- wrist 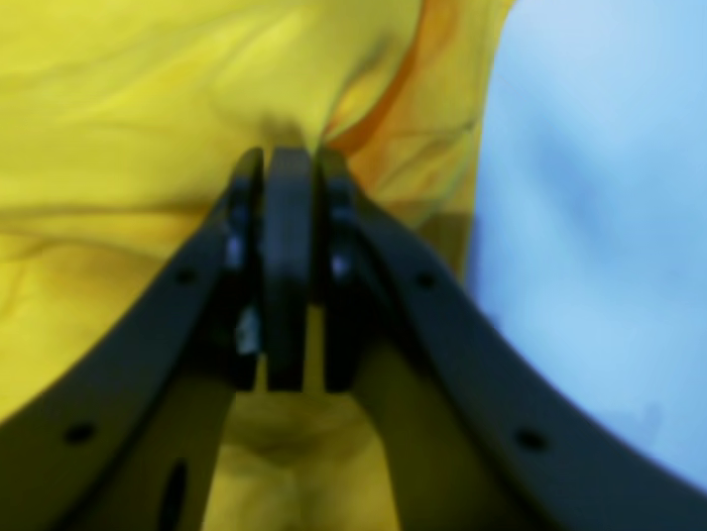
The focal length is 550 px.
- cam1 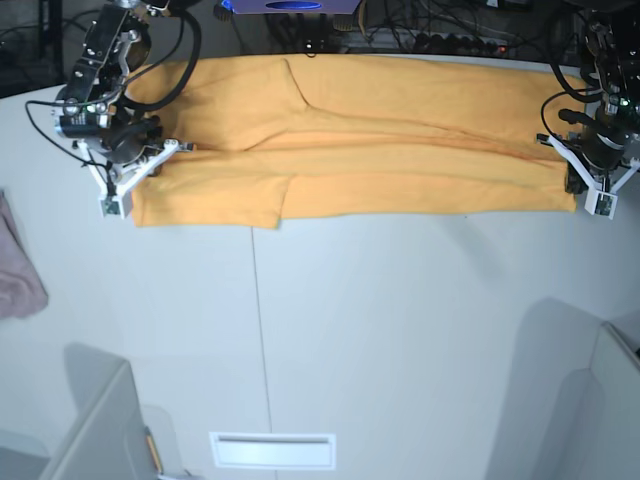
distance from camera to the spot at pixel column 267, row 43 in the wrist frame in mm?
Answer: Around 136 millimetres.
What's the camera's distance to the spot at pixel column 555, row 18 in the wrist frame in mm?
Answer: Around 154 millimetres.
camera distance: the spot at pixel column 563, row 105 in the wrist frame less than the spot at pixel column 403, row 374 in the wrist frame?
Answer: No.
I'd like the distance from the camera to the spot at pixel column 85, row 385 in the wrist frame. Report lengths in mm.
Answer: Around 63 millimetres.
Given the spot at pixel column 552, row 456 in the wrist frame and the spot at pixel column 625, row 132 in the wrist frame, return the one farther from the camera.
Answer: The spot at pixel column 625, row 132 in the wrist frame.
